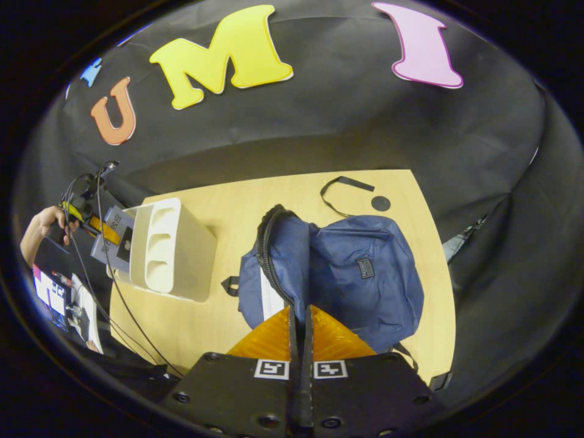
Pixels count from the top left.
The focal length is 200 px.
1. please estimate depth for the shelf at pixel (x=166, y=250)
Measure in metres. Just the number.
0.351
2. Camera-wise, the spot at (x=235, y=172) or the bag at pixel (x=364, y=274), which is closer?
bag at pixel (x=364, y=274)
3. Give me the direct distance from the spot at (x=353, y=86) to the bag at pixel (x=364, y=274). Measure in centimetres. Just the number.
45.8
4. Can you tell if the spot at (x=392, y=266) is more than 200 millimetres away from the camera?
yes
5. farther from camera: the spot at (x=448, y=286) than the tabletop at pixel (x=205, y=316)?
no
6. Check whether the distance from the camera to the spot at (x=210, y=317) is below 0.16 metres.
no
